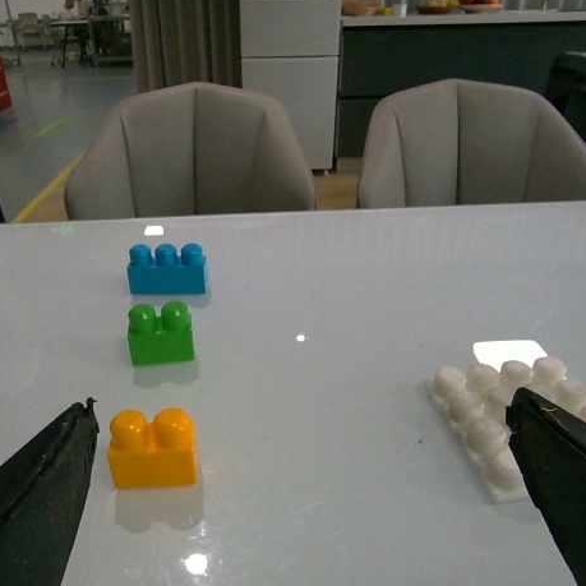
So is the yellow block left of the fingers, or right of them? left
Compute the up-down displacement of the yellow block from the gripper's pointing axis in the gripper's frame. Answer in mm. No need to be exact. down: 215 mm
How far ahead of the fingertips, in the direction they point, is the yellow block, in mm? No need to be exact. around 183 mm
